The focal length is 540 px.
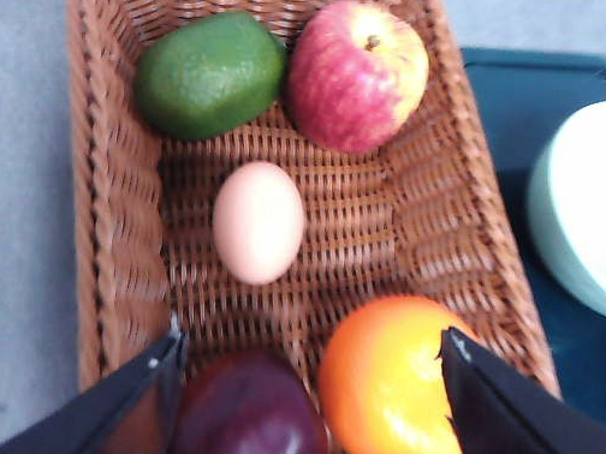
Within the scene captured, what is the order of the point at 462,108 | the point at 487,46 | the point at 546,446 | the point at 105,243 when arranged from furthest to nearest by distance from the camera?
the point at 487,46 → the point at 462,108 → the point at 105,243 → the point at 546,446

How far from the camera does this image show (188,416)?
0.20 m

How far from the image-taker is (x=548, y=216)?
0.978 ft

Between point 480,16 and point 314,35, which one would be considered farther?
point 480,16

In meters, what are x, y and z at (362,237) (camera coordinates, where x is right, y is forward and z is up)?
(0.033, 0.306, -0.006)

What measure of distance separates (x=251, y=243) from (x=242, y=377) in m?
0.06

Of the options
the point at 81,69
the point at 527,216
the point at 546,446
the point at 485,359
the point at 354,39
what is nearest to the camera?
the point at 546,446

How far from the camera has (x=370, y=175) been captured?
0.32 meters

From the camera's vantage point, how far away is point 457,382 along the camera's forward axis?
4.45 inches

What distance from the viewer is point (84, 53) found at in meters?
0.24

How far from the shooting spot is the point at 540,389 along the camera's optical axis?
0.318 ft

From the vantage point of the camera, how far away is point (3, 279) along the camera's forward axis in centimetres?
26.0

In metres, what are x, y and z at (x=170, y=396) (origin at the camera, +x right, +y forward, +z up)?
(-0.027, 0.115, -0.035)

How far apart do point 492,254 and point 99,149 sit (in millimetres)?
187

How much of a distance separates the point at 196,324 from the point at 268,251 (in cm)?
5.3

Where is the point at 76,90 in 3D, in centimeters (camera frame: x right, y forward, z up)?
(-9.5, 23.1, 5.7)

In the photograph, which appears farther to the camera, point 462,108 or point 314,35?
point 462,108

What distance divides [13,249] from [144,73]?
0.343 feet

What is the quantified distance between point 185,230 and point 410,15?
0.18m

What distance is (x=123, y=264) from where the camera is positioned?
22.5 centimetres

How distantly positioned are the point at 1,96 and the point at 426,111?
0.23 metres

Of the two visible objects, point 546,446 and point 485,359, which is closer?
point 546,446

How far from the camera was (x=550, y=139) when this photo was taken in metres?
0.38
